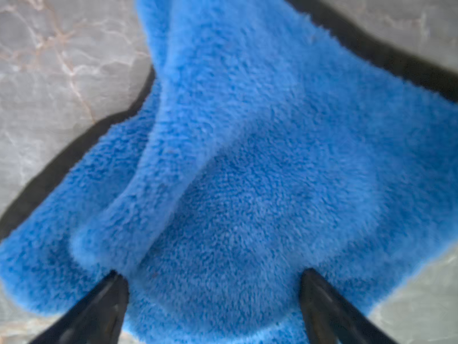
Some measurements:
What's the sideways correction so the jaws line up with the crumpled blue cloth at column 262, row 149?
Looks like 0.7 in to the right.
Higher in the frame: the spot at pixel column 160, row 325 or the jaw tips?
In the frame, the jaw tips appear higher than the spot at pixel column 160, row 325.
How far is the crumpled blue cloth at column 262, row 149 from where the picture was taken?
3.4 in.
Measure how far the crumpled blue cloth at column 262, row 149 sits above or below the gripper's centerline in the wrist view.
Approximately 2.3 in up.
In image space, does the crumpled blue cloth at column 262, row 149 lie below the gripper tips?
No.
